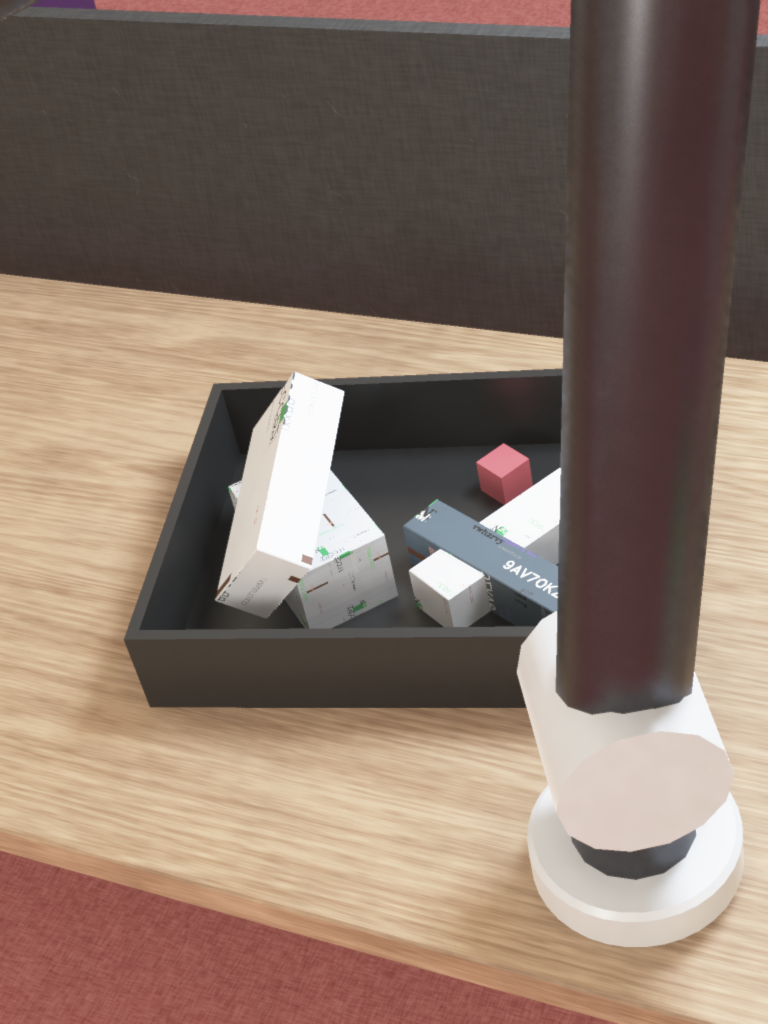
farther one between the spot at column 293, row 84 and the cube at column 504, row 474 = The spot at column 293, row 84.
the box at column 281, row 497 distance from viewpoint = 125 centimeters.
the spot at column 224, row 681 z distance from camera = 125 centimeters.
